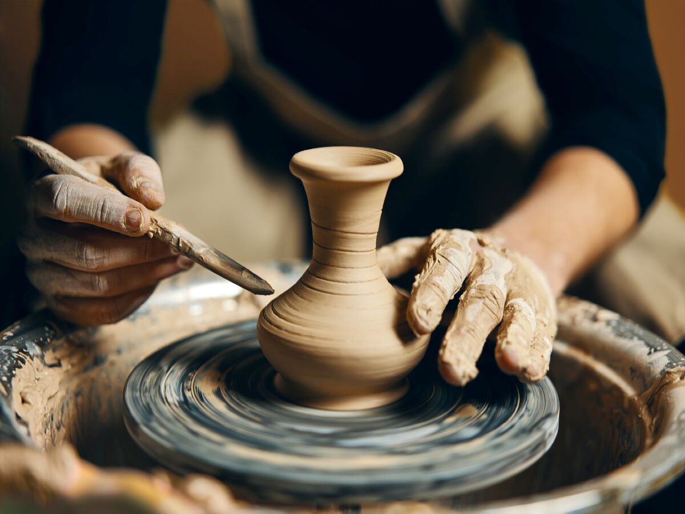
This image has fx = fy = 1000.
The clay vase at 341,292 length (cm)? Roughly 13.8cm.
How long is the wooden shaping tool physically (cm)? I make the wooden shaping tool about 16.6cm.
